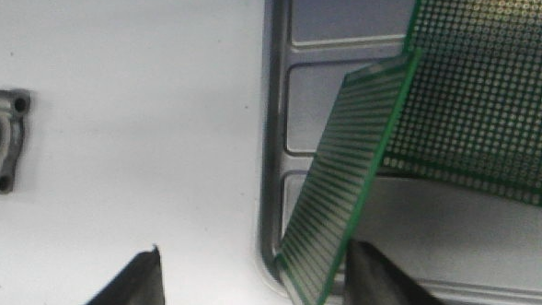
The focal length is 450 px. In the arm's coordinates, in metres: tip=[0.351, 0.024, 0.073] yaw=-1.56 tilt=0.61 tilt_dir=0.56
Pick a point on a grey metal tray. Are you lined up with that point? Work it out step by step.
Grey metal tray: pixel (340, 1)
Spot straight below the gripper: (288, 269)
Gap right in the image ≈ 0.016 m
Gap up in the image ≈ 0.103 m
Image right, in the arm's axes = (cos(yaw), sin(yaw)) = (cos(-1.56), sin(-1.56)) = (0.011, -1.000)
Image up, in the arm's axes = (-sin(yaw), cos(yaw)) = (1.000, 0.011)
Move = gap right × image right + gap up × image up = 0.016 × (0.011, -1.000) + 0.103 × (1.000, 0.011) = (0.103, -0.015) m
Target = tip + move = (0.351, 0.024) + (0.103, -0.015) = (0.454, 0.009) m
Length of the move = √(0.103² + (-0.015)²) = 0.104 m
Lined up (within 0.02 m)? 0.104 ≥ 0.02, so no
